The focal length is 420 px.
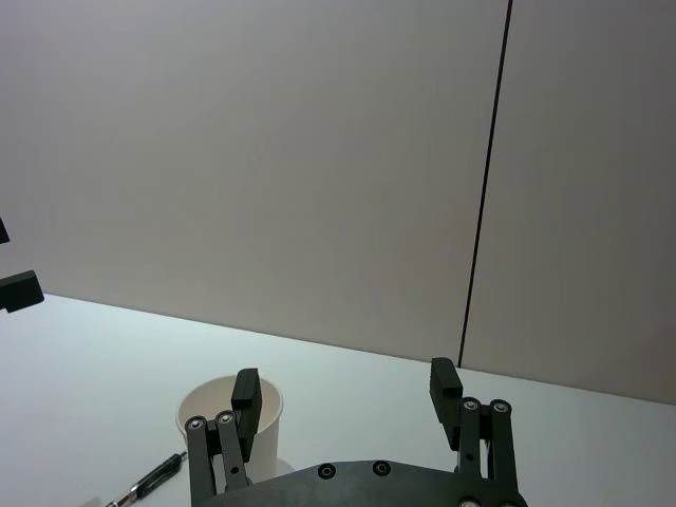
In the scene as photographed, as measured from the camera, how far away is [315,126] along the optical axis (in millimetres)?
547

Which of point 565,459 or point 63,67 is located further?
point 63,67

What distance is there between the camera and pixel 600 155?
0.459 meters

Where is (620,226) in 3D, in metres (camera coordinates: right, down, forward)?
(0.329, -0.032, 0.477)

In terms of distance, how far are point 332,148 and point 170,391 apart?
0.388m

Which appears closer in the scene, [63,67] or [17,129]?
[63,67]

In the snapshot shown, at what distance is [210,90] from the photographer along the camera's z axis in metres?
0.572

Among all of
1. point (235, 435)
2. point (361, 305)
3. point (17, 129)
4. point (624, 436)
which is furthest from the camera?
point (17, 129)

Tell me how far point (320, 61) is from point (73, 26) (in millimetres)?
379

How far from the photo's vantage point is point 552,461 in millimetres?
450

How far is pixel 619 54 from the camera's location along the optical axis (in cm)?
42.3

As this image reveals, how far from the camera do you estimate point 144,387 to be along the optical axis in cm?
55.7

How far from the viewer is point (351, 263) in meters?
0.601

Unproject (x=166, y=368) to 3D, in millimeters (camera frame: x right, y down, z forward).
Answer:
(-244, 164, 596)

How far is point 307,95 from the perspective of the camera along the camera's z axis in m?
0.536

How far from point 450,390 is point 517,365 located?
48.8 cm

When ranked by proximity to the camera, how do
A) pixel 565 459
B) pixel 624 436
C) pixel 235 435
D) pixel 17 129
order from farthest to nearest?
pixel 17 129, pixel 624 436, pixel 565 459, pixel 235 435

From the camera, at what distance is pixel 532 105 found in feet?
1.520

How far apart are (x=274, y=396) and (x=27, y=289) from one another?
0.215 meters

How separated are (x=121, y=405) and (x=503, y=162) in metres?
0.561

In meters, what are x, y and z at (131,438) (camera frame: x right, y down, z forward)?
(-0.236, 0.214, 0.476)

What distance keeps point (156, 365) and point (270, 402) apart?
0.298 m

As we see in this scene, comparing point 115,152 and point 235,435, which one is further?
point 115,152
